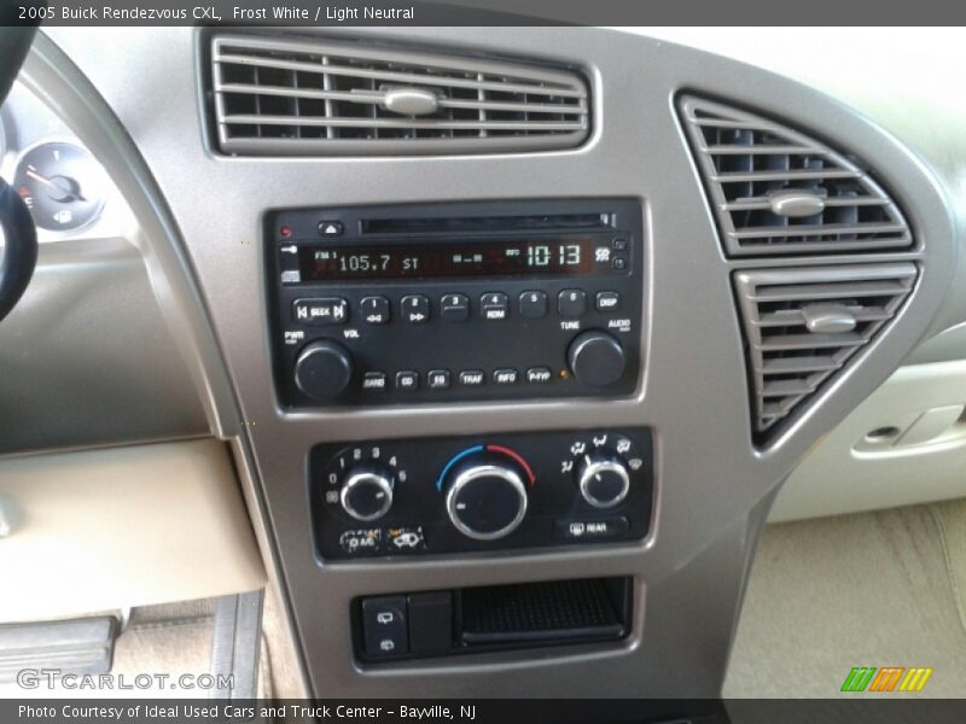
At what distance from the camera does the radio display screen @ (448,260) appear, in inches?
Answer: 26.3 in
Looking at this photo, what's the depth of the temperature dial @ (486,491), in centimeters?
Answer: 70.8 cm
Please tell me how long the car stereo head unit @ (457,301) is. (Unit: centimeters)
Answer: 18.8 cm
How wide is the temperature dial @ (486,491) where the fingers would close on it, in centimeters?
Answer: 4.9 cm
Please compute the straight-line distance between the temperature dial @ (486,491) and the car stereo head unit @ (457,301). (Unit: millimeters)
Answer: 108 mm
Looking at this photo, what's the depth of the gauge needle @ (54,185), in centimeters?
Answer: 66.4 cm
